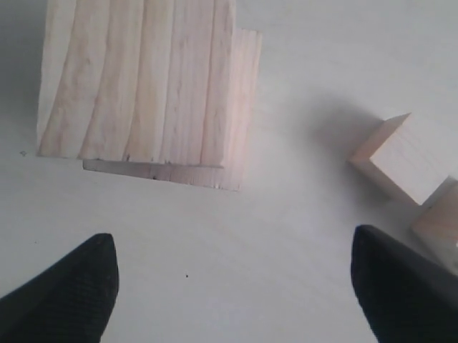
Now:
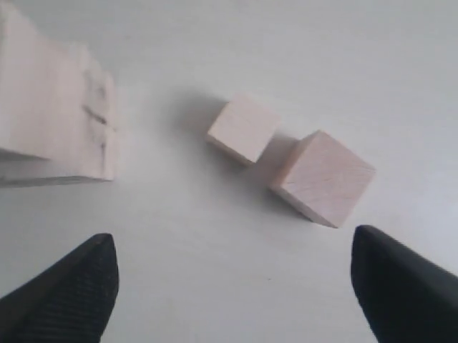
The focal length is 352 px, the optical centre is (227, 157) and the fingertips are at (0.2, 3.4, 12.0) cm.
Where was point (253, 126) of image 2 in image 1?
[425, 162]
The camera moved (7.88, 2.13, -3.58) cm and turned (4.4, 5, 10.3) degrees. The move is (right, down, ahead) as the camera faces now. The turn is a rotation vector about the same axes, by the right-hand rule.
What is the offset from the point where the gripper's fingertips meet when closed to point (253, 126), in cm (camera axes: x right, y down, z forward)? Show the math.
Same point in image 1: (425, 162)
Lens distortion: small
Without the rotation = (425, 162) rotated by (-4.4, -5, -10.3) degrees = (387, 157)
Disparity in x = 387 - 253 = 134 px
Pixels from centre = 387 - 227 = 160 px
Depth = (focal length * move right - pixels from centre * move ahead) / disparity = (352 * 7.88 - 160 * (-3.58)) / 134 = (2773.76 - (-572.8)) / 134 = 3346.56 / 134 = 25.0 cm
Right of the camera = (x - centre x) * depth / focal length = (253 - 227) * 25.0 / 352 = 1.8 cm
Down from the camera = (y - centre y) * depth / focal length = (126 - 157) * 25.0 / 352 = -2.2 cm
From the fingertips = (right, down, depth) - fingertips = (1.8, -2.2, 25.0) - (0.2, 3.4, 12.0) = (1.6, -5.6, 13.0) cm
Between the fingers? no
